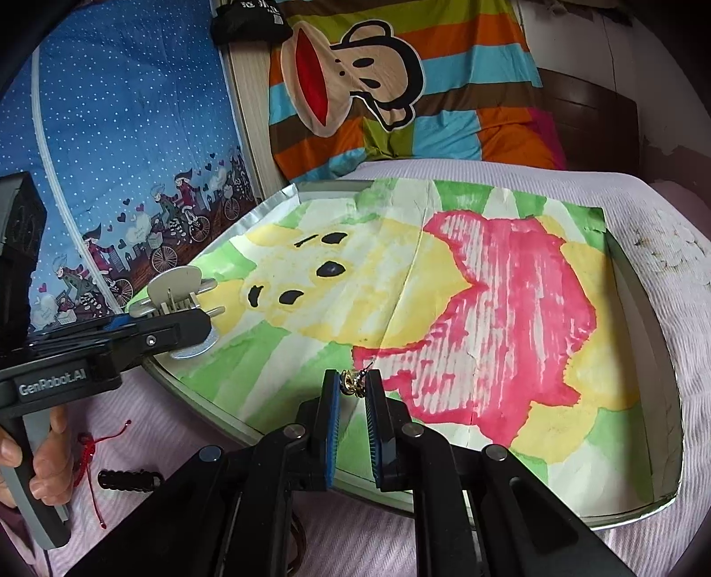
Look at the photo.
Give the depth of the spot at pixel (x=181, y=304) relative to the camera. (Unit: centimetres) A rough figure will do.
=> 14 centimetres.
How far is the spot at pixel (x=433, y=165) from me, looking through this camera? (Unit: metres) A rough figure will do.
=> 0.32 metres.
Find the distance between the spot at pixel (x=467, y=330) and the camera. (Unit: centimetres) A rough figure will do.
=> 15 centimetres.
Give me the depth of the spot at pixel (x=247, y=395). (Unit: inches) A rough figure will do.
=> 6 inches.
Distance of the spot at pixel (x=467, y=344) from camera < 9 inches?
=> Yes.
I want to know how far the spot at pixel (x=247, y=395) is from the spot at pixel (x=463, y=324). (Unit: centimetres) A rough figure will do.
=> 13 centimetres.
